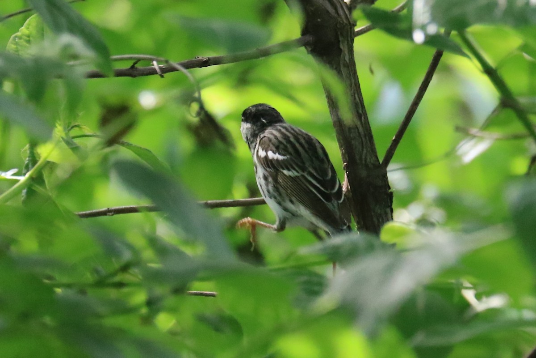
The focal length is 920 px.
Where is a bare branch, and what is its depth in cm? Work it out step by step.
Pixel: (206, 59)
Opposite edges: (85, 77), (309, 40)
Size in the image = √((309 - 85)² + (77 - 40)²) = 227 px
True size ≈ 16.2 cm
Distance from the camera = focal length × true size / size in the image = 920 × 16.2 / 227 = 65.7 cm
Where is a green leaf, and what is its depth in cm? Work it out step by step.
Pixel: (398, 274)
Opposite edges: (319, 303), (499, 231)
Size in the image = √((499 - 319)² + (303 - 231)²) = 194 px
True size ≈ 9.2 cm
Distance from the camera = focal length × true size / size in the image = 920 × 9.2 / 194 = 43.6 cm
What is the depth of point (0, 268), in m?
0.48
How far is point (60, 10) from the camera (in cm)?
52.5
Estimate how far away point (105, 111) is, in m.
0.94
